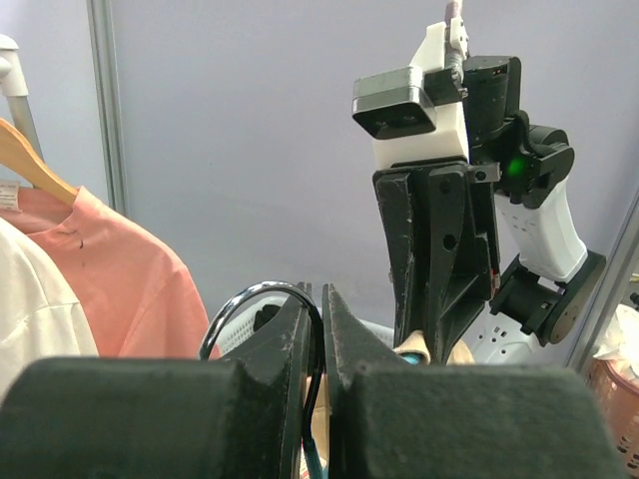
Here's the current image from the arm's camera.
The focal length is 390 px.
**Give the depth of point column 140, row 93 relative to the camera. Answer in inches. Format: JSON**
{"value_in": 33}

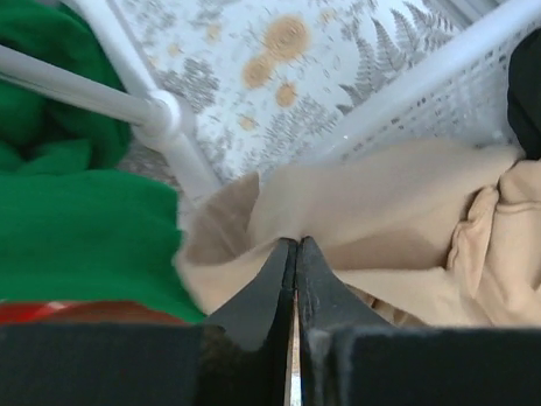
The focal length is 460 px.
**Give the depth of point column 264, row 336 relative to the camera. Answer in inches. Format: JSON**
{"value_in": 3}

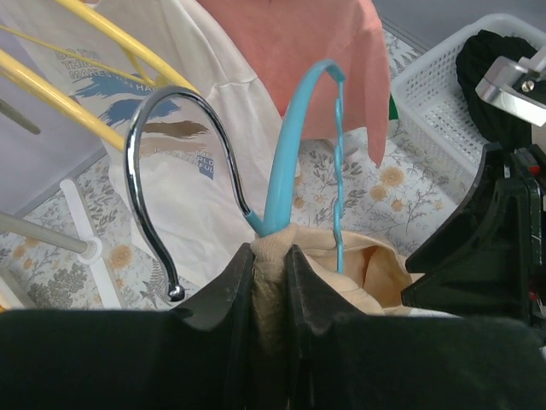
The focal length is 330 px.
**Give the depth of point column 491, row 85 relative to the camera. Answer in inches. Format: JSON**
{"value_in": 7}

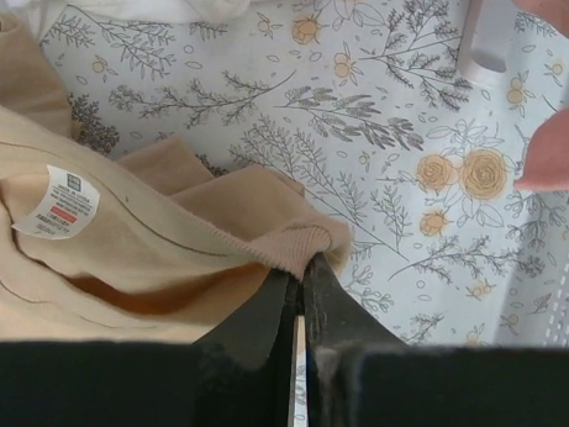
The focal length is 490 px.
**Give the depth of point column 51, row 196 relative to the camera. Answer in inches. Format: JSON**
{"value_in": 7}

